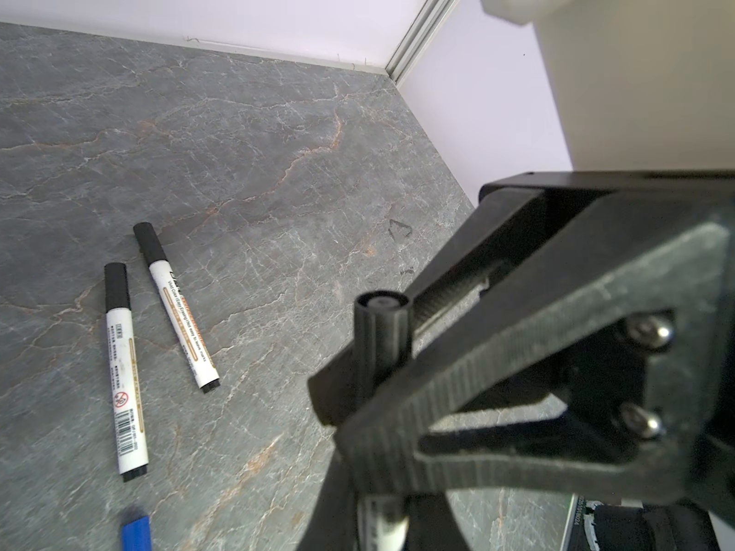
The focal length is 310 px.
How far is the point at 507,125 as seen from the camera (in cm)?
56.8

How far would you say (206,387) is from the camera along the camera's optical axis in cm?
23.2

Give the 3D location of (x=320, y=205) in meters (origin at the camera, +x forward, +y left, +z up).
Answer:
(0.382, 0.056, 0.080)

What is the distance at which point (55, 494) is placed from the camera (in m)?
0.18

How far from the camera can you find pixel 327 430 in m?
0.28

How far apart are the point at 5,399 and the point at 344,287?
9.92 inches

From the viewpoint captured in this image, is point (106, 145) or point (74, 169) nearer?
point (74, 169)

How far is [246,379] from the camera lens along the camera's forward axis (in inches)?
10.15

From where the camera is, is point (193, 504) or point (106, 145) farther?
point (106, 145)

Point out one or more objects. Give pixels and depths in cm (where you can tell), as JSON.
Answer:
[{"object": "capped pen", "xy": [126, 381], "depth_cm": 20.7}, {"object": "black cap", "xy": [381, 328]}, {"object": "held pen", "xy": [378, 529], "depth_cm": 6.5}]

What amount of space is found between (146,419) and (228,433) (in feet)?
0.18

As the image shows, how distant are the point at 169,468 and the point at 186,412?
0.03 metres

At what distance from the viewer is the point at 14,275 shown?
0.688ft

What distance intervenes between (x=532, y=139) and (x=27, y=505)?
2.299 ft

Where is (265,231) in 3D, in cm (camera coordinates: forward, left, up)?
(32.5, 10.5, 4.3)

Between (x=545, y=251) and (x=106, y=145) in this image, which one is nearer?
(x=545, y=251)

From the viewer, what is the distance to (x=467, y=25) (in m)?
0.57

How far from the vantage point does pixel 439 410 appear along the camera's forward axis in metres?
0.06
